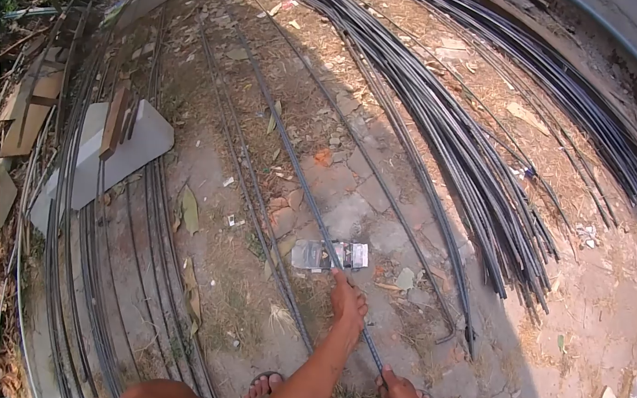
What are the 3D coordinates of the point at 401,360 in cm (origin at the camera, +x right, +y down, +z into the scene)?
(19.3, 36.5, 55.3)

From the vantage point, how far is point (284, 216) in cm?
73.7

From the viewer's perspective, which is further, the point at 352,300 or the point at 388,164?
the point at 388,164

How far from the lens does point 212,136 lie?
2.906ft

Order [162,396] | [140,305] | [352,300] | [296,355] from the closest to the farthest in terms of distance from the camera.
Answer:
[162,396] < [352,300] < [296,355] < [140,305]

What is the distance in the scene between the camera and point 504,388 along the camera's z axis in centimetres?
46.5

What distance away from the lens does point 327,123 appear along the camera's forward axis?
0.870 metres

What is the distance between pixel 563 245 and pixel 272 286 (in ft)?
2.763

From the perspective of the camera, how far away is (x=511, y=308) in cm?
56.0

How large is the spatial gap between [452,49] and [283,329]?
1.162 metres

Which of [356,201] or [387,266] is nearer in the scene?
[387,266]

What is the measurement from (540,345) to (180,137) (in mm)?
1289

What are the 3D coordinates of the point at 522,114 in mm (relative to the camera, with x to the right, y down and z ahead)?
(706, -326, 773)

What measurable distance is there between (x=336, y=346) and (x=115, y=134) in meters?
0.822

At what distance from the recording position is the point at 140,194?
2.784ft

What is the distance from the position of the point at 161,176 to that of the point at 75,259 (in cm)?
51.0

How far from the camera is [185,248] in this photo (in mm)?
745

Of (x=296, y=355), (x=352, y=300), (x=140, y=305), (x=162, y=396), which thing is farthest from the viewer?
(x=140, y=305)

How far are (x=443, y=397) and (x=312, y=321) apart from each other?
0.375 metres

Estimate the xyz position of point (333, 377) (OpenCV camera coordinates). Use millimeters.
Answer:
(25, 284, 388)

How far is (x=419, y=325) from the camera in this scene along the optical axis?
0.575 m

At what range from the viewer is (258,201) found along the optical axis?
0.755m
